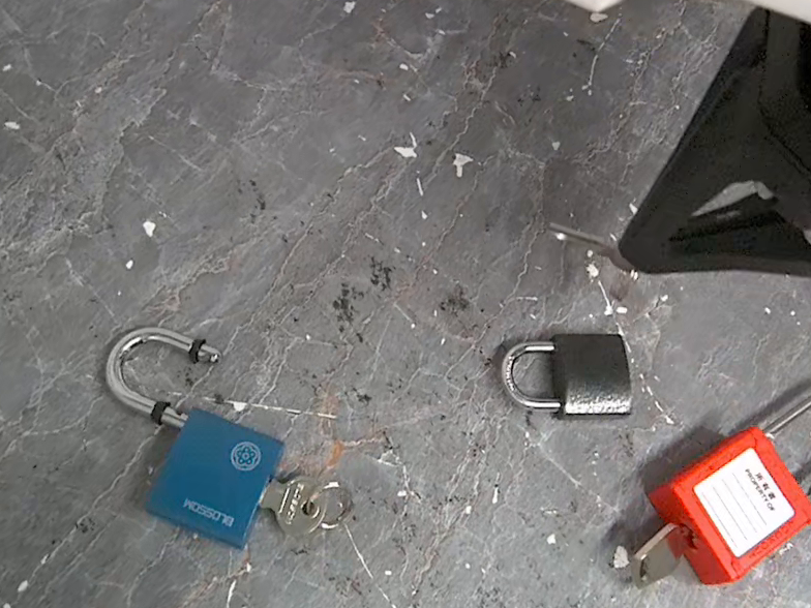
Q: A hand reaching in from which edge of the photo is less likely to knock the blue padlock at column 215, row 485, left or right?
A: right
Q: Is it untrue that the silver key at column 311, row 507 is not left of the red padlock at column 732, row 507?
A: yes
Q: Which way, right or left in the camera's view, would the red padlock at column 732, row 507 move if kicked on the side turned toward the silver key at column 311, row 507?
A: right
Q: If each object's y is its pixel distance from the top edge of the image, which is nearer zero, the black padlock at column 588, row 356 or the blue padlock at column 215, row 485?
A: the black padlock
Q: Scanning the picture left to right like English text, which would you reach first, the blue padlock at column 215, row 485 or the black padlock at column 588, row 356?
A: the blue padlock
